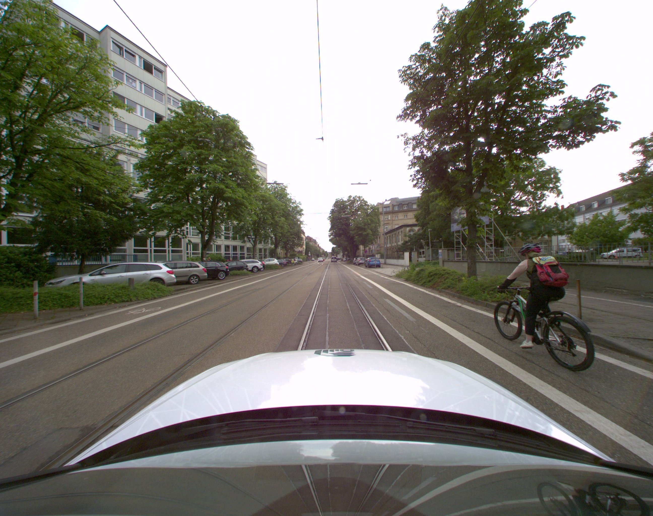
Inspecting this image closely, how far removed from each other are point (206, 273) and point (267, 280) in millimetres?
3976

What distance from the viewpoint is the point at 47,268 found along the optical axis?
13.0 m

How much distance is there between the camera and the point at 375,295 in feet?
30.9

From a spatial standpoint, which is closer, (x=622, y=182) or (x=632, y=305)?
(x=632, y=305)

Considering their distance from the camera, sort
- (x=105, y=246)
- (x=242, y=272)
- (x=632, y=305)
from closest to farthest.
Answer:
(x=632, y=305) < (x=105, y=246) < (x=242, y=272)

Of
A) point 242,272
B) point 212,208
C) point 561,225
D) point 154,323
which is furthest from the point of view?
point 561,225

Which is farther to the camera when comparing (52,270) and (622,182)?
(622,182)

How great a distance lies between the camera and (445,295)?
9645 mm

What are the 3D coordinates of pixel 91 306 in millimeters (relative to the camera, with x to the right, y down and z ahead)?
(-8252, 1704, 8410)

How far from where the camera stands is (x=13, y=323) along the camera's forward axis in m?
6.29

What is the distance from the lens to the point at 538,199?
28963 millimetres

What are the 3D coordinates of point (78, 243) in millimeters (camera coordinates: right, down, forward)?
(-13981, -739, 13541)

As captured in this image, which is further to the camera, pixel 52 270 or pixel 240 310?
pixel 52 270

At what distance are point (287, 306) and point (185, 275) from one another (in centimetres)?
1060

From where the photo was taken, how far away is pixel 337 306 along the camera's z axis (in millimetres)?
7438

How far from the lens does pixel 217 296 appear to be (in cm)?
1024

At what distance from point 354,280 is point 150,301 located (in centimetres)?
1062

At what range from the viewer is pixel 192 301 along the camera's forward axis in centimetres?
907

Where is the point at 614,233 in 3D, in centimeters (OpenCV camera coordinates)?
(5315, -420, 4576)

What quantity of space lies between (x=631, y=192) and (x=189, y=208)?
146 ft

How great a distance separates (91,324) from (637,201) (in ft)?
164

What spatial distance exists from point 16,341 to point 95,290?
5.01 metres

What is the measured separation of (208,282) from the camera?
55.5ft
